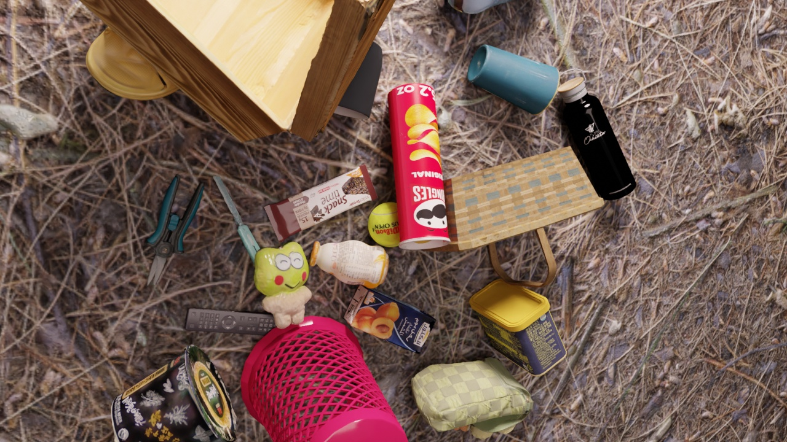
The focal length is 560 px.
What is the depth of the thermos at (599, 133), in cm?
93.3
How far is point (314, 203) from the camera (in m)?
0.796
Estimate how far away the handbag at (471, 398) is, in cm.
89.8
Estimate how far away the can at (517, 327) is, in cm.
88.8
